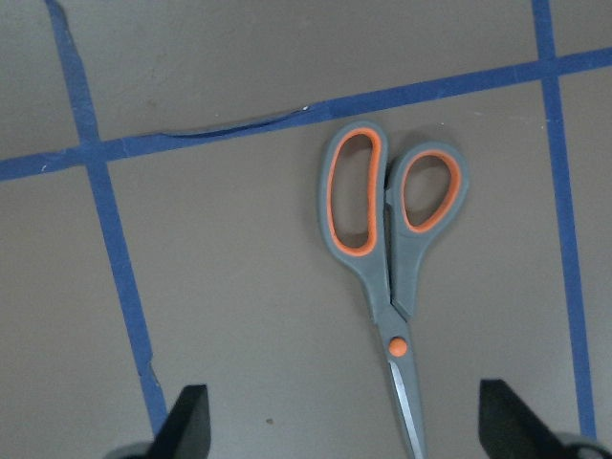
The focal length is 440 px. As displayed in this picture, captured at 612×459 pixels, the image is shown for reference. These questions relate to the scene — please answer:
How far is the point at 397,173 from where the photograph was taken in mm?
227

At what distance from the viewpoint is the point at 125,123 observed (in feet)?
0.712

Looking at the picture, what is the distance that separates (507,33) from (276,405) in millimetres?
234

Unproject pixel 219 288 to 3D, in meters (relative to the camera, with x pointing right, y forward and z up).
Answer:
(-0.046, 0.232, -0.030)

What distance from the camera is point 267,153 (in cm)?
22.6

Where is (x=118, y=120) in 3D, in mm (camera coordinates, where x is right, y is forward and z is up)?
(-92, 216, 54)

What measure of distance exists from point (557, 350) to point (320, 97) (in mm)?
198

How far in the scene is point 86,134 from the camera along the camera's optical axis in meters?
0.216

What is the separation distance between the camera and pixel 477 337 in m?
0.251

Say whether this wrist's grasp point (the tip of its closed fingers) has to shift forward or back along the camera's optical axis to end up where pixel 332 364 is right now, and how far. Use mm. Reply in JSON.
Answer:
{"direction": "forward", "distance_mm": 83}

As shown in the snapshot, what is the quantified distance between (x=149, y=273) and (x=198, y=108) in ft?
0.286

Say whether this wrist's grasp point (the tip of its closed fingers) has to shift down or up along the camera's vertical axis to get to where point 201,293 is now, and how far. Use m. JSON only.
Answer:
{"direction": "up", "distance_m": 0.026}

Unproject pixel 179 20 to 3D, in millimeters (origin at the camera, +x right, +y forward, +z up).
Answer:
(-62, 214, 102)

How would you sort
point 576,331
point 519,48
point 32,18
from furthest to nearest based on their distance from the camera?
point 576,331
point 519,48
point 32,18

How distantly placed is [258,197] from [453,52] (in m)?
0.126

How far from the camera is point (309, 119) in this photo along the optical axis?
0.227 meters

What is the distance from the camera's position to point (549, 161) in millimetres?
243

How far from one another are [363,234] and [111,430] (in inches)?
6.66

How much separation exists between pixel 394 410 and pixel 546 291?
0.360ft

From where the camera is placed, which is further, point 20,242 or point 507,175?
point 507,175

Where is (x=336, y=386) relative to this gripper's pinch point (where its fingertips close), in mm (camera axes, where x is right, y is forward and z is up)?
(4, 85, -28)

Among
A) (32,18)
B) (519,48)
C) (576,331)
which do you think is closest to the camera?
(32,18)

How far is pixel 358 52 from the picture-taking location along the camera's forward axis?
22.5 cm

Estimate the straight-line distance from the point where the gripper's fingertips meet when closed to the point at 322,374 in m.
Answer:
0.086

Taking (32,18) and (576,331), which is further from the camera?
(576,331)

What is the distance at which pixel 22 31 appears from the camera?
0.207 meters

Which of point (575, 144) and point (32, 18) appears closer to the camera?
point (32, 18)
